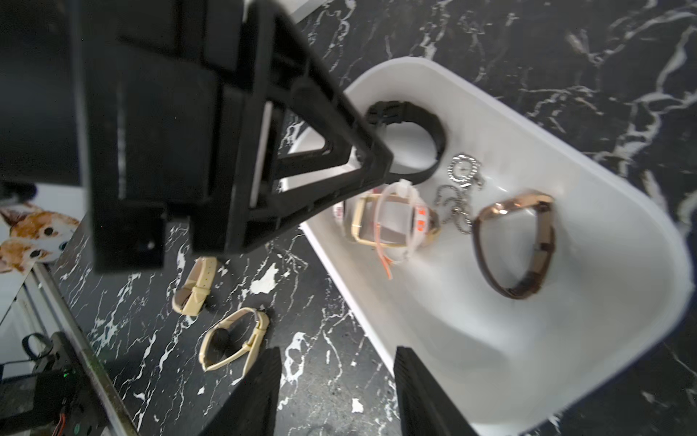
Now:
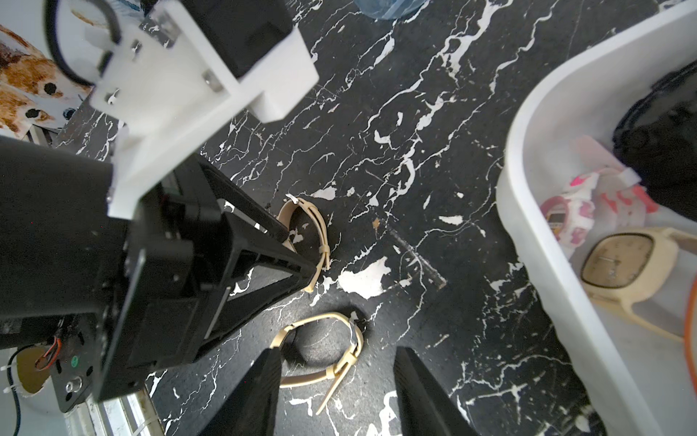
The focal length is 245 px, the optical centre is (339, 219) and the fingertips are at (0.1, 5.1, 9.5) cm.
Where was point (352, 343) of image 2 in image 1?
[257, 321]
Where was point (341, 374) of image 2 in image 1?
[252, 344]
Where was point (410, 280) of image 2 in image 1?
[289, 271]
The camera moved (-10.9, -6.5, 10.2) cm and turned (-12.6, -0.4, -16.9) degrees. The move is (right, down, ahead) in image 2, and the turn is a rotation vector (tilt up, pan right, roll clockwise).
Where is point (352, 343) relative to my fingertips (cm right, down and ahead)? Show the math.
Match in image 1: (257, 321)
Lens distortion: small
Corrected for the turn = (257, 321) rotated by (12.6, 0.4, 16.9) degrees = (246, 237)
Shift in x = 246 - 352 = -106 px
Pixels from centre = 246 - 339 = -93 px
Depth = (focal length * move right - pixels from centre * move ahead) / shift = (245 * (-10.9) - (-93) * 10.2) / (-106) = (-2670.5 - (-948.6)) / (-106) = -1721.9 / (-106) = 16.2 cm
Right of the camera ~ 0.8 cm
Down from the camera ~ 7.7 cm
Offset = (right, down, depth) - fingertips = (0.8, 7.7, 16.2) - (0.1, 5.1, 9.5) = (0.7, 2.6, 6.7) cm
Would closing now pinch that exact spot? no
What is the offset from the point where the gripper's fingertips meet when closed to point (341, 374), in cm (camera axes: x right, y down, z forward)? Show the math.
Match in image 1: (252, 344)
Lens distortion: small
Corrected for the turn = (252, 344) rotated by (12.6, 0.4, 16.9) degrees = (237, 255)
Shift in y = 255 - 374 = -119 px
Pixels from centre = 255 - 219 = 36 px
Depth = (focal length * move down - pixels from centre * move ahead) / shift = (245 * (-6.5) - 36 * 10.2) / (-119) = (-1592.5 - 367.2) / (-119) = -1959.7 / (-119) = 16.5 cm
Right of the camera ~ 0.1 cm
Down from the camera ~ 9.7 cm
Offset = (right, down, depth) - fingertips = (0.1, 9.7, 16.5) - (0.1, 5.1, 9.5) = (0.0, 4.6, 7.0) cm
Would closing now pinch that exact spot? no
